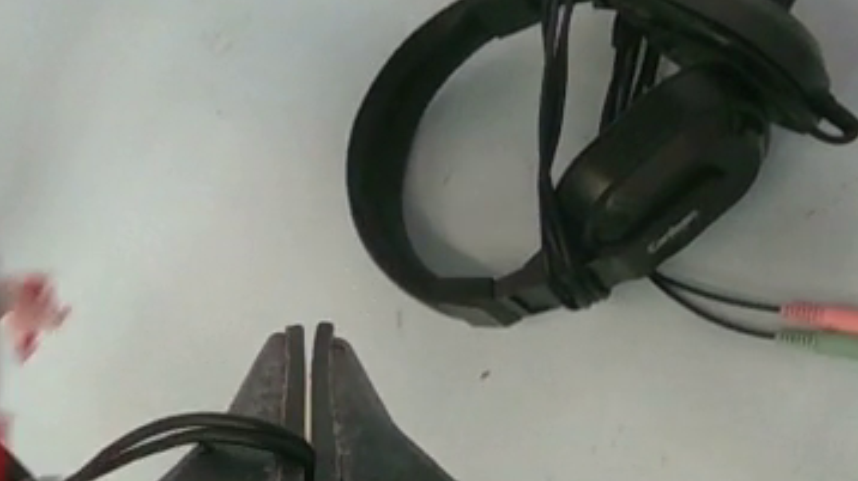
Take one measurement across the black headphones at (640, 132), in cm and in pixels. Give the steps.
Real span: about 20.7 cm
Edge pixels: (348, 151), (857, 119)
Span in the image = sqrt((857 - 348)^2 + (151 - 119)^2) = 510 px
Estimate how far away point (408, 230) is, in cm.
48.1
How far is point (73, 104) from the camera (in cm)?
64.3
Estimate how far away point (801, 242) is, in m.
0.39
